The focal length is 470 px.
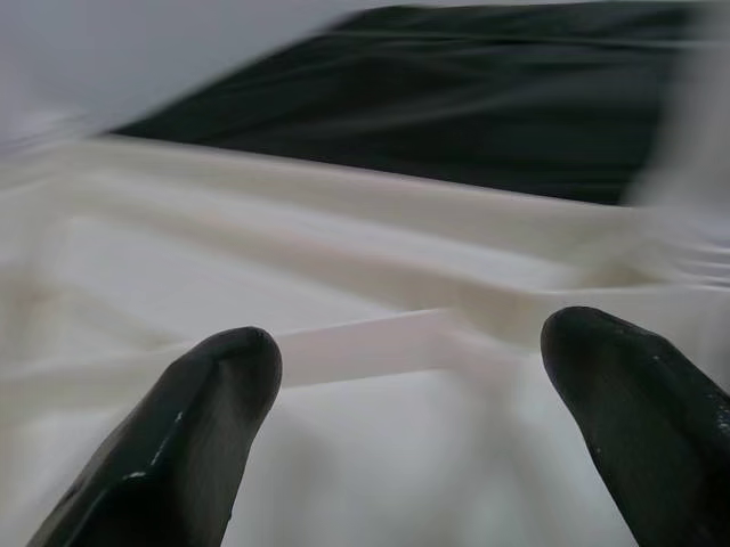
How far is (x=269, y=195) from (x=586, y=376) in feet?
0.715

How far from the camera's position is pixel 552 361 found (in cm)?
9.9

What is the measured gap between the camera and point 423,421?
0.150 meters

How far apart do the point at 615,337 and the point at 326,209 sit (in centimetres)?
18.9

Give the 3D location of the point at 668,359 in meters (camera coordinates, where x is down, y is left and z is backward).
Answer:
(0.013, -0.046, -0.071)

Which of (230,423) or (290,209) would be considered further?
(290,209)

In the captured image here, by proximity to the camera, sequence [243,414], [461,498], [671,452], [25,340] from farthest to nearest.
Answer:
[25,340]
[461,498]
[243,414]
[671,452]

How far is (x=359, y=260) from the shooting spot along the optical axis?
0.717ft

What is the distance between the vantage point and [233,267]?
0.238 m

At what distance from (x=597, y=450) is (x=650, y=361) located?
0.022 m

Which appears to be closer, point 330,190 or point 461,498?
point 461,498

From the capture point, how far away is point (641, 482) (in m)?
0.070

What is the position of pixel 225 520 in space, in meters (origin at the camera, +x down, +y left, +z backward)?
(0.040, 0.023, -0.075)

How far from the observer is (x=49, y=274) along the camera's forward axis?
266 millimetres

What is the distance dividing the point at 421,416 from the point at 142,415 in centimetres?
10.3

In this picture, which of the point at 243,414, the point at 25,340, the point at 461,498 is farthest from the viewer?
the point at 25,340

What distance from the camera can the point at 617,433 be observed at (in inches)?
3.01

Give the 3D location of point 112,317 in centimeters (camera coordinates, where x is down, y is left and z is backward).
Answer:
(2.1, 12.7, -23.0)

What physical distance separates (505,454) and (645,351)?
0.244ft

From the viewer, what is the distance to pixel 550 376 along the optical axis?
10.1 centimetres

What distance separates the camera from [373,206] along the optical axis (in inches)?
9.60

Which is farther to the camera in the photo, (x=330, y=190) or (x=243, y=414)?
(x=330, y=190)

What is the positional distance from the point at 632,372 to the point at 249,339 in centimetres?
6.7
